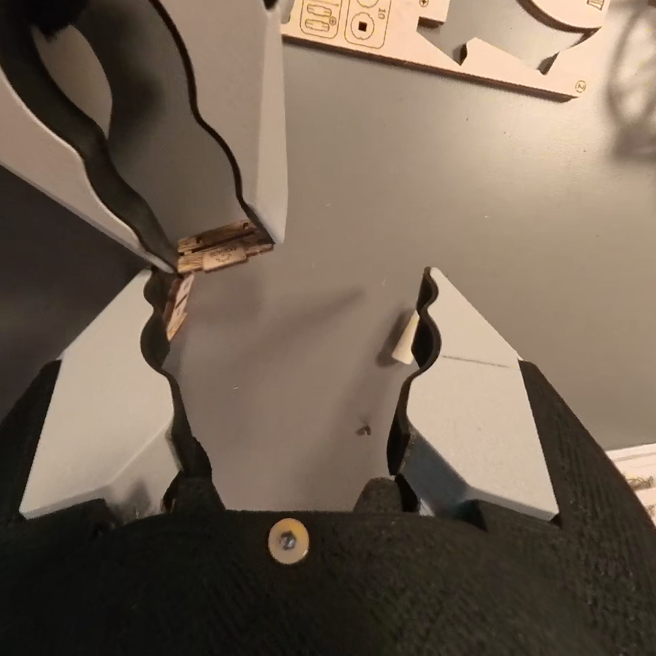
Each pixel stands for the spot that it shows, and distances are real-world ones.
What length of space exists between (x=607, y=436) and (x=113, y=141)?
29.8 cm

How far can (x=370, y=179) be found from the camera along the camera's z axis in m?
0.15

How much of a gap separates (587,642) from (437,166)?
156mm

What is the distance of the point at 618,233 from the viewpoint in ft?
0.62

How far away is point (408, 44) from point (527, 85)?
0.06 meters

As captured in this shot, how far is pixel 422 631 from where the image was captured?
1.86 inches

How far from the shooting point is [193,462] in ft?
0.57

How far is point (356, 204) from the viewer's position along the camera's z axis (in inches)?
6.13

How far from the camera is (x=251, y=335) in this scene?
0.16m

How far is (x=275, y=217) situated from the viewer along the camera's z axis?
10.6 cm

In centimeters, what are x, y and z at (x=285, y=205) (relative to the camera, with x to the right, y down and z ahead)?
(-1.4, -3.9, 10.7)

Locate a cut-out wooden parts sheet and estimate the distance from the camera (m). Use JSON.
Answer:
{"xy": [441, 12], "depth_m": 0.136}

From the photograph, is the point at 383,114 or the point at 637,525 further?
the point at 383,114

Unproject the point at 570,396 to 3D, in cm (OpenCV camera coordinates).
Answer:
(13.1, 3.6, 21.6)

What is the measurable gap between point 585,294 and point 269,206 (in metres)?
0.18

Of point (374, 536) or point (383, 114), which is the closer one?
point (374, 536)

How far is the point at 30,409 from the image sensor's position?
0.230 ft

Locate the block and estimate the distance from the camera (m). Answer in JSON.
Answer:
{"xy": [223, 251], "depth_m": 0.119}
